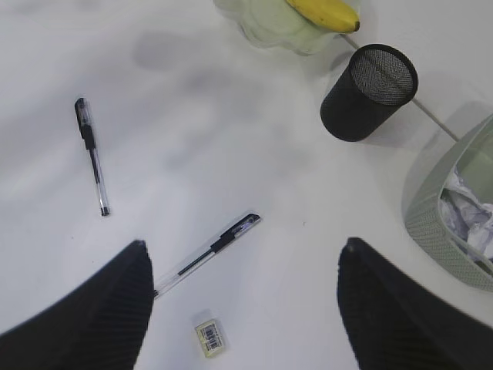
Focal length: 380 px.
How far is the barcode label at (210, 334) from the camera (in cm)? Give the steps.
Actual size ≈ 2.1 cm
Opposite edges: (208, 327), (214, 347)
Apparent size = √((214 − 208)² + (347 − 327)²) = 21 px
Depth = focal length × actual size ÷ apparent size = 380 × 2.1 ÷ 21 = 38.0 cm
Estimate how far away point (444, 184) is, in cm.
41.1
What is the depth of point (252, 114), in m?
0.51
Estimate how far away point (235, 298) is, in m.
0.43
